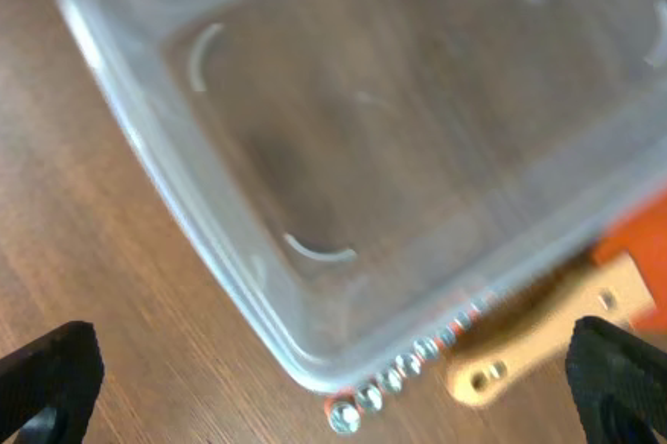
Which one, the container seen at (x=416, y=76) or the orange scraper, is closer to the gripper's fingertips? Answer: container
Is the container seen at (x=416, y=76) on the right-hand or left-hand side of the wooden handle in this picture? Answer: left
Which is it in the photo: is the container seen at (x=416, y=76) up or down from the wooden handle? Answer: up
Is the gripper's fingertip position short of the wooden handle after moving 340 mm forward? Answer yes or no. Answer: no
